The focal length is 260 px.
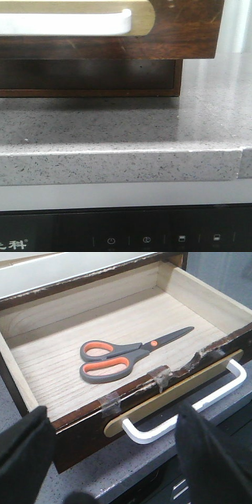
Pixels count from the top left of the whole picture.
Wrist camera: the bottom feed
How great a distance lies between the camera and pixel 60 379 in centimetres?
34.3

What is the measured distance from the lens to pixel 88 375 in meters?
0.335

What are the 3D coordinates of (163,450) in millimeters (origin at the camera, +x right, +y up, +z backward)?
(57, -108, -394)

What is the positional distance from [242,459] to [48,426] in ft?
0.235

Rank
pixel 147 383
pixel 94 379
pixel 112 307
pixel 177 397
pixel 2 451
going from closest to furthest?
pixel 2 451 → pixel 147 383 → pixel 177 397 → pixel 94 379 → pixel 112 307

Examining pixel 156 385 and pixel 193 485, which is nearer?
pixel 193 485

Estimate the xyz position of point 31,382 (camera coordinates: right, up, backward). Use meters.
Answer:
(-0.125, -0.006, -0.338)

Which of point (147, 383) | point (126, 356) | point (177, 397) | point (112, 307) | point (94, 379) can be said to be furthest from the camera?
point (112, 307)

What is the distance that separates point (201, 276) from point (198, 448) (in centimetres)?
80.1

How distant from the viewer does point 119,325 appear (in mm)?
419

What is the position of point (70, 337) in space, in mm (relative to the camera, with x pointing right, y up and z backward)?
(-86, 62, -394)

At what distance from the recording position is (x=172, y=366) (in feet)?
1.187

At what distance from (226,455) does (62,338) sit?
348mm

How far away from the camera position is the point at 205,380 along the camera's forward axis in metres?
0.317

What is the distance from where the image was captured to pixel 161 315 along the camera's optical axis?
1.431ft

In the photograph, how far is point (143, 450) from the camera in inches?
15.53

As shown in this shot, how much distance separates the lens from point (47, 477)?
0.370 metres

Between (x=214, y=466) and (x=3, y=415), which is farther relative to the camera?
(x=3, y=415)

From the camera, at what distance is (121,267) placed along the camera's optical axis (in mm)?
375

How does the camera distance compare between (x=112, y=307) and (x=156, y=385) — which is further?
(x=112, y=307)

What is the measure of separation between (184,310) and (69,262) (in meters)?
0.210

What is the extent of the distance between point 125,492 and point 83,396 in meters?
0.177

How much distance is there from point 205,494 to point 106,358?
284mm
